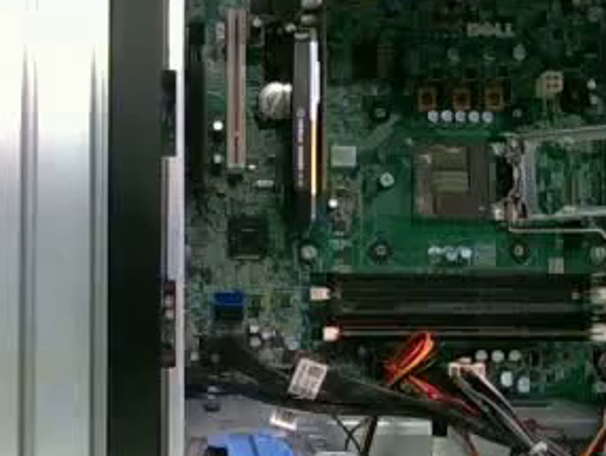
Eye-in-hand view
Work out how far point 460,3 is from the camera's viewpoint.
=> 48.4 cm
Which is closer to where the photo was taken from, point 359,391 or point 352,104?
=> point 359,391
Tell me the distance from the viewpoint to point 403,319.
=> 44.8 cm
I'm trying to figure out if point 443,272 or point 238,340 is closer to the camera. Which?
=> point 238,340
What depth would a depth sensor at the camera report for point 28,68?
=> 47.3 cm
Determine the distance from point 352,104 to point 460,3.
=> 8.2 cm
distance from point 443,272 to point 238,340?
=> 12.7 cm
What is the Euclidean distance between point 403,319 and point 28,68?
=> 25.0 cm
